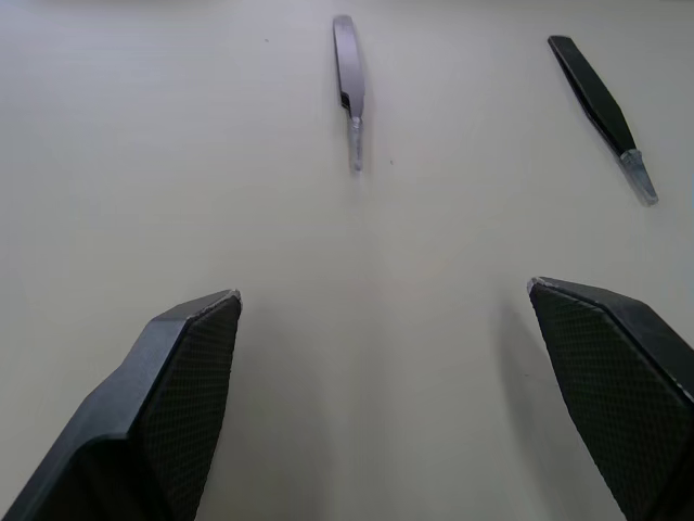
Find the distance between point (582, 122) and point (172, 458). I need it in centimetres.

Roughly 17.7 centimetres.

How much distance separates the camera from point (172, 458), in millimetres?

64 millimetres or so.

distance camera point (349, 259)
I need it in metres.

About 0.119 metres from the camera.

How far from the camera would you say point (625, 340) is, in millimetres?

67 millimetres or so.

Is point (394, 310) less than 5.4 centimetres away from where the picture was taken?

no

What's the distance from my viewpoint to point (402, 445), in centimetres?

Its depth is about 9.3 centimetres.

